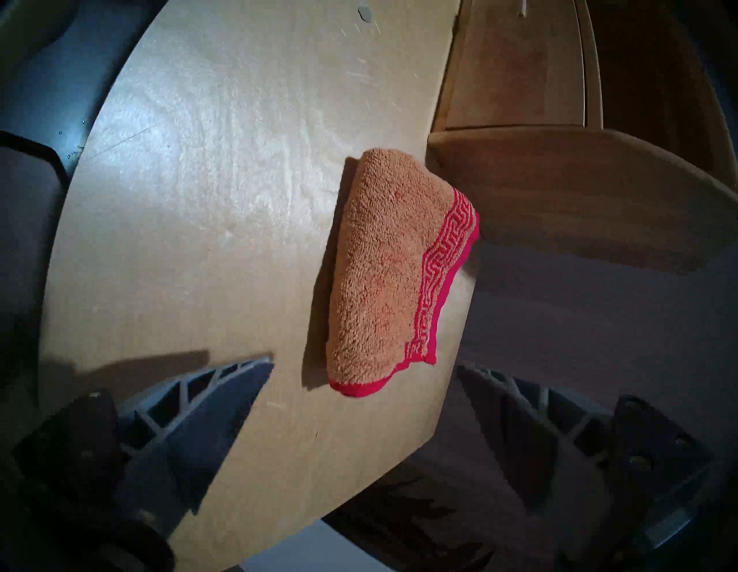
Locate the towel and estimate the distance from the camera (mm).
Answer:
(382, 272), 214 mm

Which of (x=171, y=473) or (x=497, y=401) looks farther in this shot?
(x=497, y=401)

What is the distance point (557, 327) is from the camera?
88.1cm

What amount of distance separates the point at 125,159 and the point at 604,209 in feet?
1.39

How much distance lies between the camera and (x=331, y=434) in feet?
0.84

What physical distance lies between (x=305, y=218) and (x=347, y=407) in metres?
0.19

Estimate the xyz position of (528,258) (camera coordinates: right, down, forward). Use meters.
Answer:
(0.584, -0.091, 0.962)

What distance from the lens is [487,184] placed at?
328 mm

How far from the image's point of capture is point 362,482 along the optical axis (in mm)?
333

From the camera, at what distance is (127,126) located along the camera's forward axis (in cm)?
9.5

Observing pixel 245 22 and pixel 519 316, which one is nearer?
pixel 245 22

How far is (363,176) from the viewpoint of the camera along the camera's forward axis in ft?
0.65

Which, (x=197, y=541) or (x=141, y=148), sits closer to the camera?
(x=141, y=148)

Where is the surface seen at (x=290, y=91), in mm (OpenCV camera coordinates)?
(-44, -113, 154)

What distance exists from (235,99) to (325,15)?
9.7 centimetres

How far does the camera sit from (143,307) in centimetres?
11.7

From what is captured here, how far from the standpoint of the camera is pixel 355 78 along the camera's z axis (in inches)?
7.56

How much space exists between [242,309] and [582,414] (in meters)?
0.16
